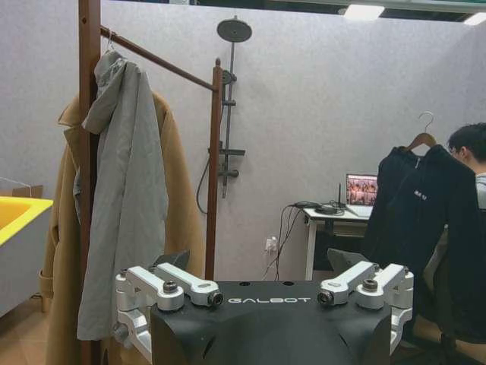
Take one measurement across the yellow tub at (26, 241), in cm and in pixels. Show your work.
Actual size ≈ 61.1 cm
Endpoints: (26, 198), (26, 299)
Size in pixels = 299 − 198 = 101 px
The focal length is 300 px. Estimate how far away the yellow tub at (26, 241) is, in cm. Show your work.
Depth = focal length × actual size ÷ size in pixels = 300 × 61.1 ÷ 101 = 181.5 cm
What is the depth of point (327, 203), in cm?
233.8
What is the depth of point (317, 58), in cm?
228.7
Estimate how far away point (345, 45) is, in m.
2.28
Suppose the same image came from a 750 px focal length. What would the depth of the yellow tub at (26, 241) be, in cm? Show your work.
Depth = focal length × actual size ÷ size in pixels = 750 × 61.1 ÷ 101 = 453.7 cm
